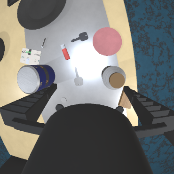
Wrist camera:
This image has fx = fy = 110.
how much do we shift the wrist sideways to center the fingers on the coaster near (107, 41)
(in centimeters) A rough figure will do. Around 5 cm right.
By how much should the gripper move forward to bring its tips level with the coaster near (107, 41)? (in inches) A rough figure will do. The coaster near (107, 41): 8 in.
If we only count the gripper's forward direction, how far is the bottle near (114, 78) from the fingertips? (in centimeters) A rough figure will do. It's 6 cm.
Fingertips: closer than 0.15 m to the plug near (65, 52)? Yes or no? no
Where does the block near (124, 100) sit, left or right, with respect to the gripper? Right, judging by the image.
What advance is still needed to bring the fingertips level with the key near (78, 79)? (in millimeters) About 191 mm.
